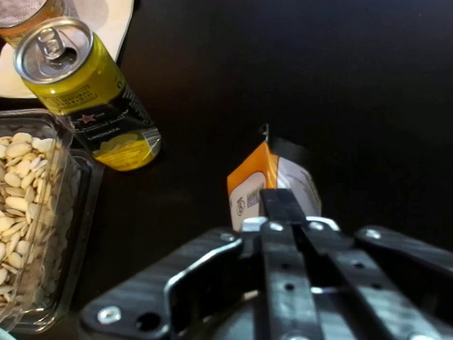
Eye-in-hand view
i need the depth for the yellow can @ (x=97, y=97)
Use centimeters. approximately 24.9 centimeters
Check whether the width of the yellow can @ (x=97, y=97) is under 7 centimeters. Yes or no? yes
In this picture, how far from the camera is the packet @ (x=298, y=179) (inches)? approximately 7.2 inches
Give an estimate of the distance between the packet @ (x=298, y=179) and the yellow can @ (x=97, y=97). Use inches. approximately 6.0 inches
